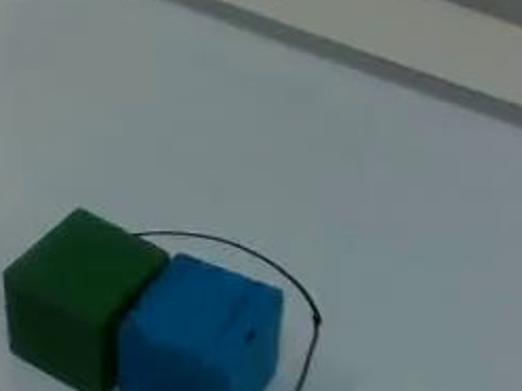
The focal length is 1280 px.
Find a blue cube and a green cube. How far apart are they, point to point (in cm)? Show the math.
Blue cube: at (201, 335), depth ≈ 48.8 cm
Green cube: at (74, 284), depth ≈ 50.6 cm
Difference across the image ≈ 5.4 cm
Depth difference = 50.6 - 48.8 = 1.8 cm
Distance = sqrt(difference across the image^2 + depth difference^2) = sqrt(5.4^2 + 1.8^2) = 5.7 cm
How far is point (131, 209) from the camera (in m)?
0.618
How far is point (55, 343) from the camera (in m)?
0.512
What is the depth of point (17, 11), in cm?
73.8
